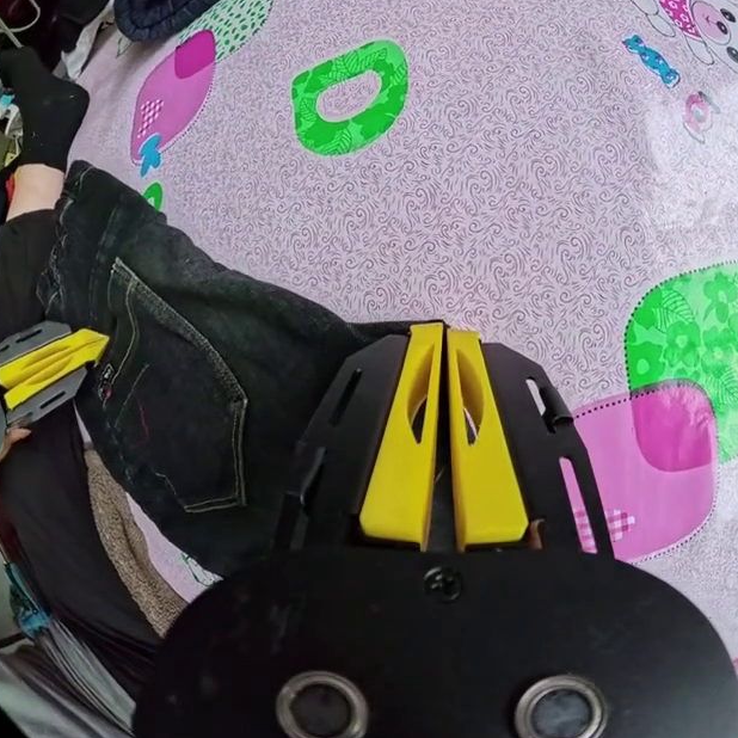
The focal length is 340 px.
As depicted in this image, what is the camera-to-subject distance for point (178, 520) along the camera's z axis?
0.820 feet

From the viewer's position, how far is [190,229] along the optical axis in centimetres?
22.3

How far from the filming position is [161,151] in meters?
0.228

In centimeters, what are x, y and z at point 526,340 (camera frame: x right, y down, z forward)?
(7.8, -1.3, 15.6)

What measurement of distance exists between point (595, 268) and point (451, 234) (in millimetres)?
77

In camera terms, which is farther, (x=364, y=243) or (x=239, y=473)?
(x=239, y=473)

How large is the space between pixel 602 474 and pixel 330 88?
286 millimetres

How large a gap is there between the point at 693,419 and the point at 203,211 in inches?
13.54

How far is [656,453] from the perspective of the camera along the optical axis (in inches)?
5.51

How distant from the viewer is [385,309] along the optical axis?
17.9 centimetres

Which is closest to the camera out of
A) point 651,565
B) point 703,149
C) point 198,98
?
point 703,149

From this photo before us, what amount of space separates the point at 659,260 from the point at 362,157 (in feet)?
0.573

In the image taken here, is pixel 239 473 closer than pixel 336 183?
No

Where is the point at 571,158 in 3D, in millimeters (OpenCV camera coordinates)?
(100, -108, 129)

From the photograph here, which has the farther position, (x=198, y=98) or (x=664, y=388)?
(x=198, y=98)

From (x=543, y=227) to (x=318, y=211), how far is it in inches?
4.99

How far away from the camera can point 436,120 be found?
0.150 m

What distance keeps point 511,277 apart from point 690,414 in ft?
0.432

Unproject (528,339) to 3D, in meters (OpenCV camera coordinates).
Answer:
(0.079, -0.014, 0.155)

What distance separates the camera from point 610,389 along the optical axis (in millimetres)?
144

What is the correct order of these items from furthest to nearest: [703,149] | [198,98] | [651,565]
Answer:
1. [198,98]
2. [651,565]
3. [703,149]

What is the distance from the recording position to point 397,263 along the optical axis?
0.172 meters

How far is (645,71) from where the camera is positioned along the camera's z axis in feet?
0.318
